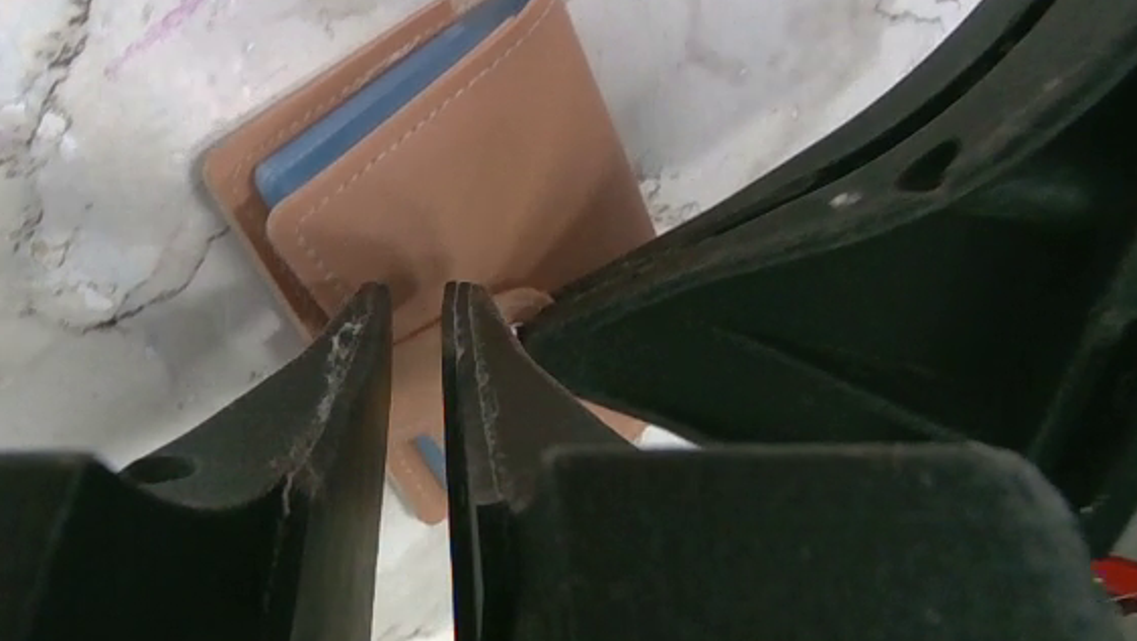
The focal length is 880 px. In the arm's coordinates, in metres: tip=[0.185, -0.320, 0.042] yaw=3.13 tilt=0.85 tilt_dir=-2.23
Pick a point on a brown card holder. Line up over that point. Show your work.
Brown card holder: pixel (485, 191)
Where the gripper would land: (341, 257)
Error right in the image: about 0.019 m
Error up in the image: about 0.015 m
Image right, in the arm's axes = (cos(yaw), sin(yaw)) = (cos(3.13), sin(3.13)) = (-1.000, 0.012)
Image up, in the arm's axes = (-sin(yaw), cos(yaw)) = (-0.012, -1.000)
Move = error right * image right + error up * image up = 0.019 * (-1.000, 0.012) + 0.015 * (-0.012, -1.000) = (-0.019, -0.015) m
Goal = tip + move = (0.185, -0.320) + (-0.019, -0.015) = (0.166, -0.335) m
Distance to move = sqrt((-0.019)^2 + (-0.015)^2) = 0.024 m
Lined up already (within 0.02 m)? 0.024 >= 0.02, so no
